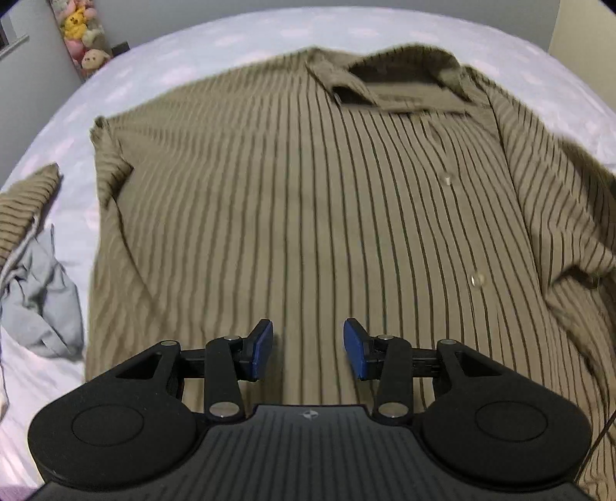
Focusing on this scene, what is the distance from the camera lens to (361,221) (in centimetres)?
20.3

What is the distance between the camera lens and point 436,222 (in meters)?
0.199

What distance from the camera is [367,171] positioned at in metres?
0.224

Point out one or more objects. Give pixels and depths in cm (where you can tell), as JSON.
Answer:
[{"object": "small emblem", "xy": [308, 414], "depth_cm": 6.2}, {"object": "grey crumpled garment", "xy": [39, 292]}, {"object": "bed", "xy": [239, 42], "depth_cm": 42.4}, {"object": "striped shirt", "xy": [308, 200], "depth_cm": 21.3}]

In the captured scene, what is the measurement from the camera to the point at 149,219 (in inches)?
8.78

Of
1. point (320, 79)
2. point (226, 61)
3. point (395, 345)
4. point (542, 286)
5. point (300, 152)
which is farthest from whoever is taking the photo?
point (226, 61)

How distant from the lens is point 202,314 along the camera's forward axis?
18.2 centimetres

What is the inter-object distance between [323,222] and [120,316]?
166 millimetres

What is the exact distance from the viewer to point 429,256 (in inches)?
7.36

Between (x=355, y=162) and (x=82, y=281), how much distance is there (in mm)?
267

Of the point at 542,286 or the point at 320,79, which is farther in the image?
the point at 320,79

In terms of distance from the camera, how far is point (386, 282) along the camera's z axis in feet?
0.594

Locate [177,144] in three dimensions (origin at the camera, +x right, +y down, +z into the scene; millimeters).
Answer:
(-137, -140, 267)

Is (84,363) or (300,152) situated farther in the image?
(300,152)

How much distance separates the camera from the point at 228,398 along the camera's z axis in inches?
2.71

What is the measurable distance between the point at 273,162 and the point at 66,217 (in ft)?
0.837

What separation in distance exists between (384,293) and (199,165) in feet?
0.659

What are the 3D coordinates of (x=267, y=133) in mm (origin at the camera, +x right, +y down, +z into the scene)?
(-38, -139, 259)
